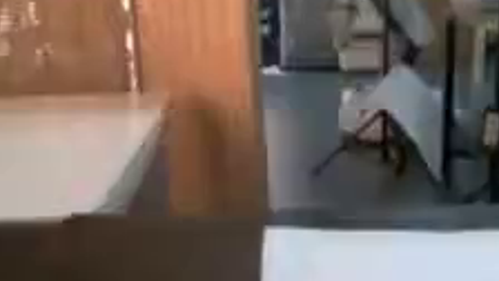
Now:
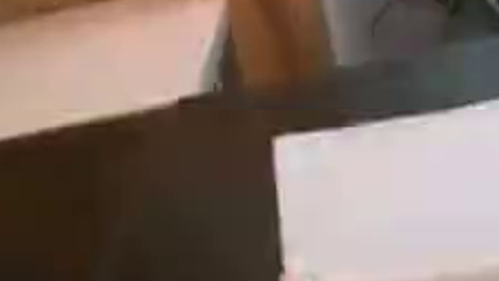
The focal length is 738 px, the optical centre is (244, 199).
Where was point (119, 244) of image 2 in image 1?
out of view
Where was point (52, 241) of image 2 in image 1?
out of view
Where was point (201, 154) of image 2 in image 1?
out of view
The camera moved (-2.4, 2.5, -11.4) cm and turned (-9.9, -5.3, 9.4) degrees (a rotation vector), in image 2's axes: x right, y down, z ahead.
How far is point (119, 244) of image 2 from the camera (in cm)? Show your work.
Same point in image 1: out of view, so can't triangulate
Depth ~ 49.0 cm
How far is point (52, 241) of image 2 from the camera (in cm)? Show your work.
Same point in image 1: out of view, so can't triangulate
Depth ~ 51.6 cm
